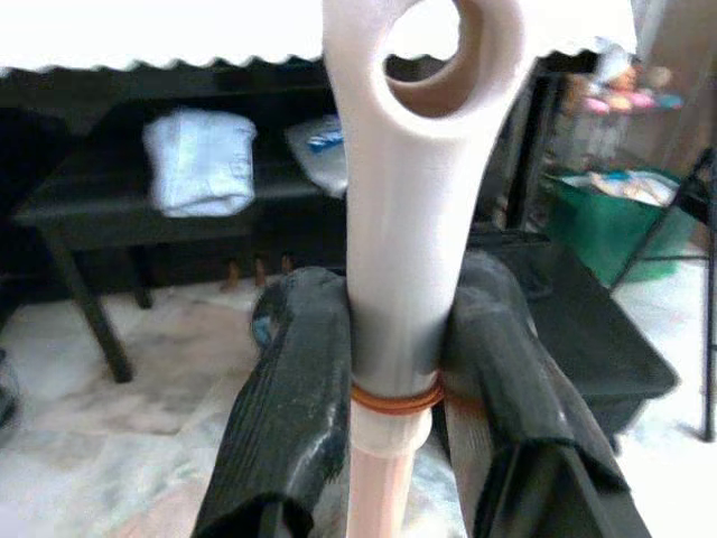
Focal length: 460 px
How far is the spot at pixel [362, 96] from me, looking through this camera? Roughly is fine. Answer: It's about 60 mm away.
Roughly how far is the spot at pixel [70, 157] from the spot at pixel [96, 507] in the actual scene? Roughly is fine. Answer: About 643 mm apart.
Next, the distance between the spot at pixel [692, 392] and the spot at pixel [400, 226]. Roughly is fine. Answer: About 1183 mm.
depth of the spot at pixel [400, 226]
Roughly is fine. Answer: 69 mm or so.
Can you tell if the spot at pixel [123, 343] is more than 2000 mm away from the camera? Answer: no
